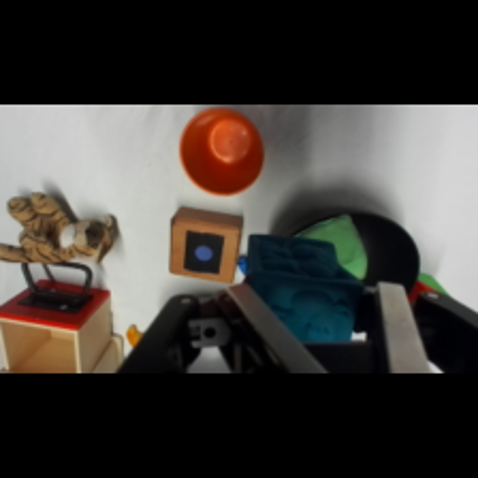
Would the toy tiger @ 48,235 have to move leftward in the picture to reach its centre? -> no
Counting items across the picture from one side, which side, right or left, should you count from for the orange cup @ 220,150 to be counted after the toy tiger @ 48,235? -> left
After applying np.flipud to the image, which would appear higher, the orange cup @ 220,150 or the wooden block @ 229,227? -> the wooden block
